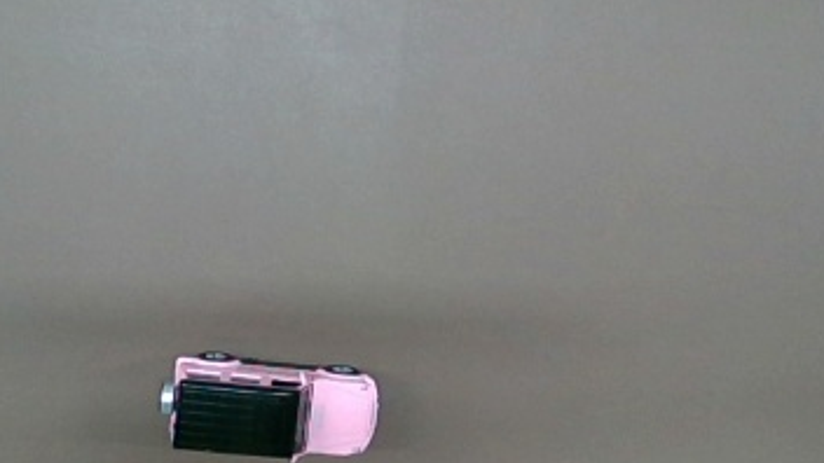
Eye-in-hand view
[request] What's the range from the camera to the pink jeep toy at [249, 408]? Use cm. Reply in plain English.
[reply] The estimated depth of the pink jeep toy at [249, 408] from the camera is 52.7 centimetres.
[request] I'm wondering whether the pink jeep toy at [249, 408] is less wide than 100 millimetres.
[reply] Yep
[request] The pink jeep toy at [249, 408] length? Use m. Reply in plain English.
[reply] Based on the photo, the length of the pink jeep toy at [249, 408] is estimated at 0.128 metres.
